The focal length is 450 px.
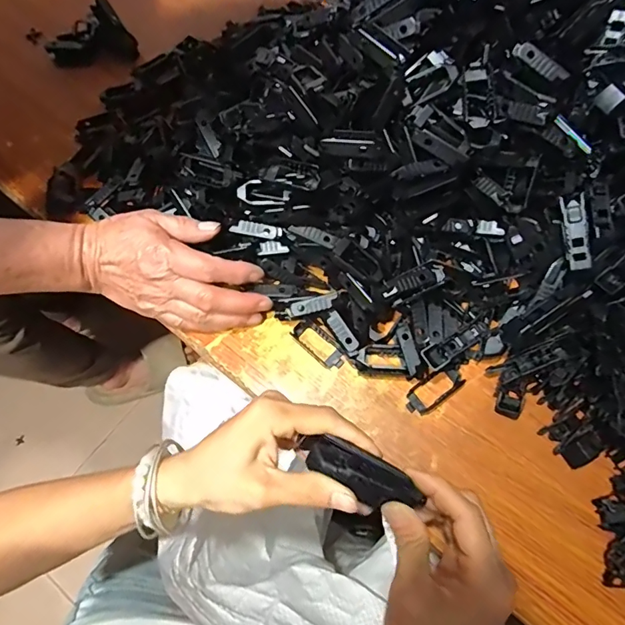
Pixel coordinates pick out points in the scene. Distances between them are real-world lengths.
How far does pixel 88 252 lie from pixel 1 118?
10.15 inches

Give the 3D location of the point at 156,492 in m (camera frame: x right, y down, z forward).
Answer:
(-0.097, 0.112, 0.279)

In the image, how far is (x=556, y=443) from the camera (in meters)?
0.354

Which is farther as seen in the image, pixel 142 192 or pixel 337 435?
pixel 142 192

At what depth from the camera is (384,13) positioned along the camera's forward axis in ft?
1.151

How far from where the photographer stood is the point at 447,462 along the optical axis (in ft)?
1.170

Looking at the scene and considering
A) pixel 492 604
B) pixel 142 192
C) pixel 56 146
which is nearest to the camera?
pixel 492 604

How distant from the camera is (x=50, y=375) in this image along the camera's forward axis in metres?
0.726

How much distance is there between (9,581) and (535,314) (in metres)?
0.420

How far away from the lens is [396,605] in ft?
0.764

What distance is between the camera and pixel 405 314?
37.6 cm

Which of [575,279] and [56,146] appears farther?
[56,146]

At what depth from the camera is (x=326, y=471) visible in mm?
260

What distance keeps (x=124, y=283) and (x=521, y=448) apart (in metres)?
0.352

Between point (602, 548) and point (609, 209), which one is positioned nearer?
point (602, 548)

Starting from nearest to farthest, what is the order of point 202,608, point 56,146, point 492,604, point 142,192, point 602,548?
point 492,604, point 602,548, point 202,608, point 142,192, point 56,146

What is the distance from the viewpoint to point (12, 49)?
1.753ft

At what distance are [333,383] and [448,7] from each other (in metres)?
0.311

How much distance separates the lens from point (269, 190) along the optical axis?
14.75 inches

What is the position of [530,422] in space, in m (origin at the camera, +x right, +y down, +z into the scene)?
(0.177, 0.089, 0.364)

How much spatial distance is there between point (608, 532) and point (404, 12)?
1.377ft

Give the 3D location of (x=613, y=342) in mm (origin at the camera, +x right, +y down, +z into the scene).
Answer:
(229, 23, 342)

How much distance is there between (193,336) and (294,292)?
0.101 m
